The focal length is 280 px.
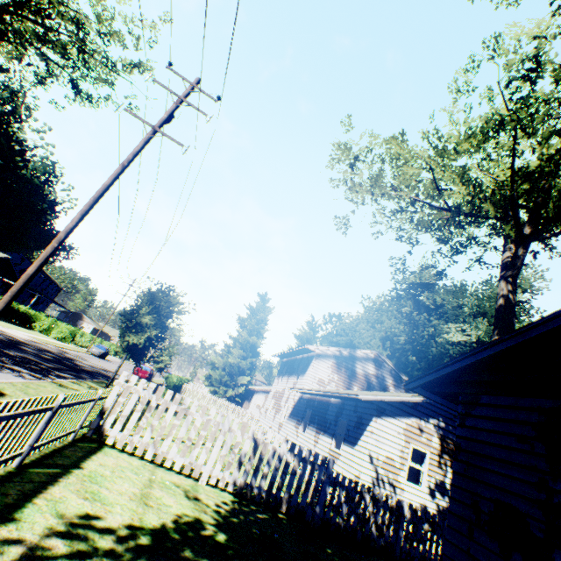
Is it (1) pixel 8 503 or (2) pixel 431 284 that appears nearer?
(1) pixel 8 503

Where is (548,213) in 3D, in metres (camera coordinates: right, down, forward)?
(9.58, -2.40, 10.04)

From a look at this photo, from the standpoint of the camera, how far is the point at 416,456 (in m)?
21.8

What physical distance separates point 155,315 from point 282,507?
506 inches

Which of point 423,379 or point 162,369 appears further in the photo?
point 162,369

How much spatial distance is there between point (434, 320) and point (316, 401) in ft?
82.2

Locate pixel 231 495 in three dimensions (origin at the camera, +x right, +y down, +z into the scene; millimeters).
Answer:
(-1448, 6407, 8352)

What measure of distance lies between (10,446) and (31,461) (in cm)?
121

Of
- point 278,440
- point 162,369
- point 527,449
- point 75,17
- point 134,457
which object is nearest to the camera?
point 527,449

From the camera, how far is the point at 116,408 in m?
8.25

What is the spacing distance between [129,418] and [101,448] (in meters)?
5.19

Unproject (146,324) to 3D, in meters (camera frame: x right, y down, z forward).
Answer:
(-8.23, 2.72, 17.27)

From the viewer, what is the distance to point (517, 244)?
12297 millimetres

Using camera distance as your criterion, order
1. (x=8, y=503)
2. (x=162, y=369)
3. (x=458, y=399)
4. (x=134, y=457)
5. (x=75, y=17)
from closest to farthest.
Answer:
(x=8, y=503) → (x=458, y=399) → (x=134, y=457) → (x=75, y=17) → (x=162, y=369)

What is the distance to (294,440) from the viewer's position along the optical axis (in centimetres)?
1947

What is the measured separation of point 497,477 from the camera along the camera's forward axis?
504 centimetres

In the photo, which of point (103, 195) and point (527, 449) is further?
point (103, 195)

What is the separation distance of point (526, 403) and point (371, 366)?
66.1 feet

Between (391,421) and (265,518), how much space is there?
7.55 metres

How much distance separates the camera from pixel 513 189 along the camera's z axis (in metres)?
11.7

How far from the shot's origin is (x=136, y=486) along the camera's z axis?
20.9 feet

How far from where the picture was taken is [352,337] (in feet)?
128

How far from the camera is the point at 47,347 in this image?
83.0 ft
